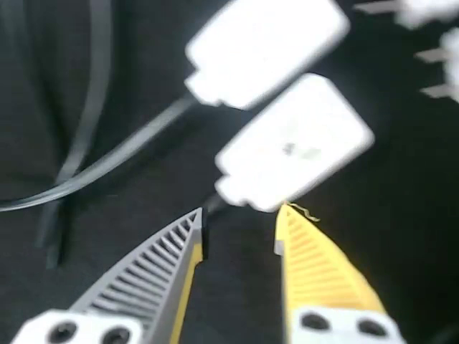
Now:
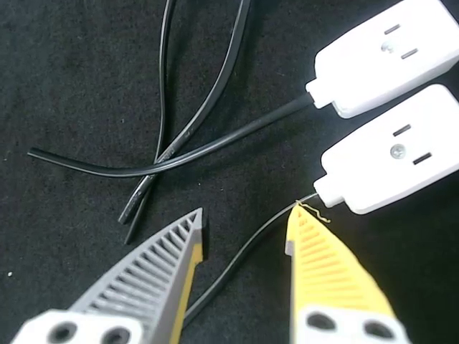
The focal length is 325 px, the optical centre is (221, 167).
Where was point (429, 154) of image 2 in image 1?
[319, 150]
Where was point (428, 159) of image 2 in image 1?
[318, 154]
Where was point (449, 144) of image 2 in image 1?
[334, 137]
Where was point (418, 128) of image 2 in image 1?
[303, 123]
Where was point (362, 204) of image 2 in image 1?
[264, 202]
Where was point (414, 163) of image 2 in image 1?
[304, 158]
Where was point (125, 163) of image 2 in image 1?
[29, 185]
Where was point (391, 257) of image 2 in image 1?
hidden
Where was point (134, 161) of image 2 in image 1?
[38, 181]
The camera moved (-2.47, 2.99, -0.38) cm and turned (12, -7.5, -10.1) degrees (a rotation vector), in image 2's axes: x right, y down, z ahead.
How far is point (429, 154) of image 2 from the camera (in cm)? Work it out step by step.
Match in image 1: (319, 150)
Lens distortion: small
Without the rotation = (319, 150) rotated by (-12, 7.5, 10.1) degrees = (365, 242)
Disparity in y = 242 - 154 = 88 px
Pixels from centre = 242 - 167 = 75 px
Depth = (focal length * move down - pixels from centre * move ahead) / disparity = (325 * 2.99 - 75 * (-0.38)) / 88 = (971.75 - (-28.5)) / 88 = 1000.25 / 88 = 11.4 cm
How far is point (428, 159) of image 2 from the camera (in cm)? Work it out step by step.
Match in image 1: (318, 154)
Lens distortion: small
Without the rotation = (318, 154) rotated by (-12, 7.5, 10.1) degrees = (364, 246)
Disparity in y = 246 - 159 = 87 px
Pixels from centre = 246 - 167 = 79 px
Depth = (focal length * move down - pixels from centre * move ahead) / disparity = (325 * 2.99 - 79 * (-0.38)) / 87 = (971.75 - (-30.02)) / 87 = 1001.77 / 87 = 11.5 cm
